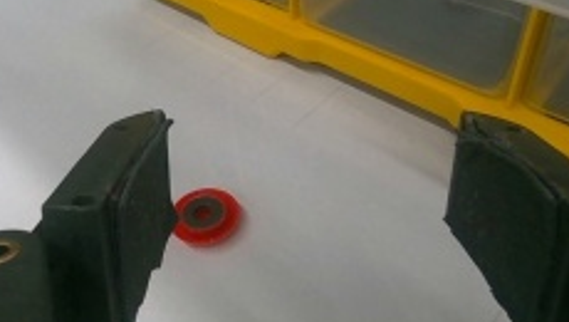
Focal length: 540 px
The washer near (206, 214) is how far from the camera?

It's roughly 22.3 centimetres from the lens.

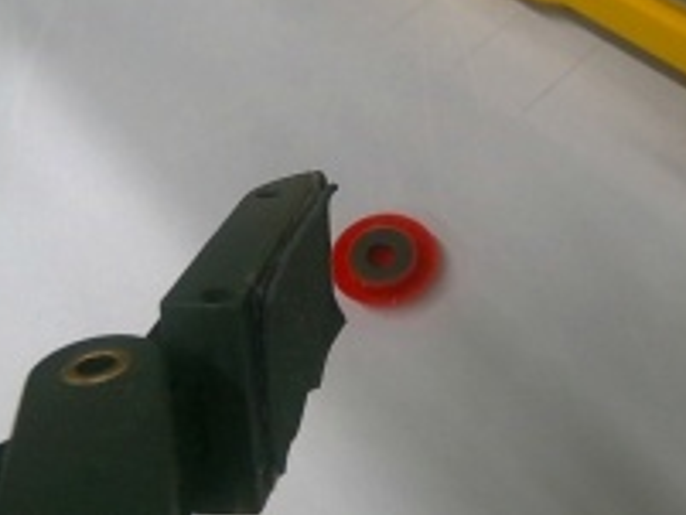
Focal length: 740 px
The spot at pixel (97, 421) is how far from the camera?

It's roughly 6.9 centimetres from the lens.

